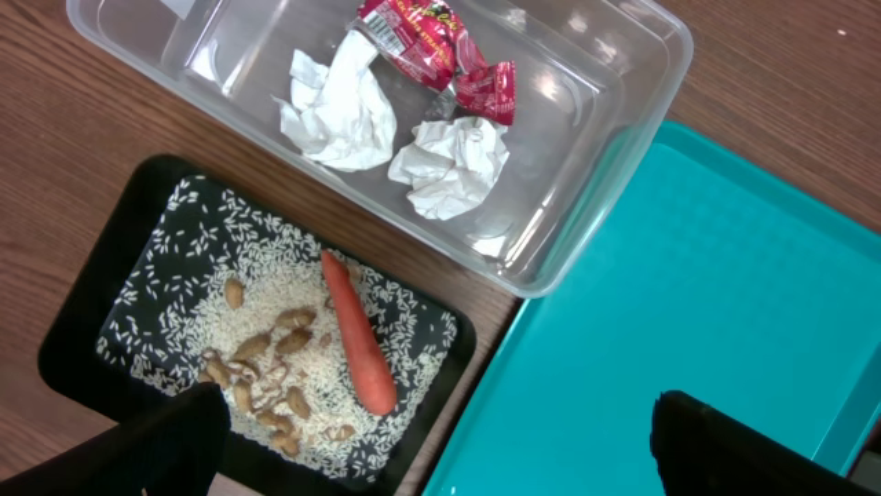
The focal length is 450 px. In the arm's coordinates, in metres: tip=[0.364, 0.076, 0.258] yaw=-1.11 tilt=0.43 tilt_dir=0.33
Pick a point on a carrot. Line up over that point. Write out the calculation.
Carrot: pixel (372, 374)
Where the gripper would land: (421, 282)
Gap right in the image ≈ -0.036 m
Gap up in the image ≈ -0.065 m
Image right, in the arm's axes = (cos(yaw), sin(yaw)) = (cos(-1.11), sin(-1.11)) = (0.445, -0.896)
Image up, in the arm's axes = (-sin(yaw), cos(yaw)) = (0.896, 0.445)
Move = gap right × image right + gap up × image up = -0.036 × (0.445, -0.896) + (-0.065) × (0.896, 0.445) = (-0.074, 0.003) m
New position = tip + move = (0.364, 0.076) + (-0.074, 0.003) = (0.290, 0.079) m
Distance to move = √((-0.074)² + 0.003²) = 0.074 m
Already lined up (within 0.02 m)? 0.074 ≥ 0.02, so no
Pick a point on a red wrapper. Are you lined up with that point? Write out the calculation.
Red wrapper: pixel (415, 28)
Where the gripper would land: (421, 282)
Gap right in the image ≈ -0.006 m
Gap up in the image ≈ 0.184 m
Image right, in the arm's axes = (cos(yaw), sin(yaw)) = (cos(-1.11), sin(-1.11)) = (0.445, -0.896)
Image up, in the arm's axes = (-sin(yaw), cos(yaw)) = (0.896, 0.445)
Move = gap right × image right + gap up × image up = -0.006 × (0.445, -0.896) + 0.184 × (0.896, 0.445) = (0.162, 0.087) m
New position = tip + move = (0.364, 0.076) + (0.162, 0.087) = (0.526, 0.163) m
Distance to move = √(0.162² + 0.087²) = 0.184 m
Lined up (within 0.02 m)? 0.184 ≥ 0.02, so no
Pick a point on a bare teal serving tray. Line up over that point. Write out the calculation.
Bare teal serving tray: pixel (713, 303)
Where the gripper would land: (421, 282)
Gap right in the image ≈ 0.241 m
Gap up in the image ≈ -0.018 m
Image right, in the arm's axes = (cos(yaw), sin(yaw)) = (cos(-1.11), sin(-1.11)) = (0.445, -0.896)
Image up, in the arm's axes = (-sin(yaw), cos(yaw)) = (0.896, 0.445)
Move = gap right × image right + gap up × image up = 0.241 × (0.445, -0.896) + (-0.018) × (0.896, 0.445) = (0.091, -0.224) m
New position = tip + move = (0.364, 0.076) + (0.091, -0.224) = (0.455, -0.148) m
Distance to move = √(0.091² + (-0.224)²) = 0.242 m
Already lined up (within 0.02 m)? 0.242 ≥ 0.02, so no
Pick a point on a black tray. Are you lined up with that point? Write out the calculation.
Black tray: pixel (92, 383)
Where the gripper would land: (421, 282)
Gap right in the image ≈ -0.255 m
Gap up in the image ≈ -0.080 m
Image right, in the arm's axes = (cos(yaw), sin(yaw)) = (cos(-1.11), sin(-1.11)) = (0.445, -0.896)
Image up, in the arm's axes = (-sin(yaw), cos(yaw)) = (0.896, 0.445)
Move = gap right × image right + gap up × image up = -0.255 × (0.445, -0.896) + (-0.080) × (0.896, 0.445) = (-0.185, 0.193) m
New position = tip + move = (0.364, 0.076) + (-0.185, 0.193) = (0.179, 0.269) m
Distance to move = √((-0.185)² + 0.193²) = 0.267 m
Lined up (within 0.02 m)? 0.267 ≥ 0.02, so no
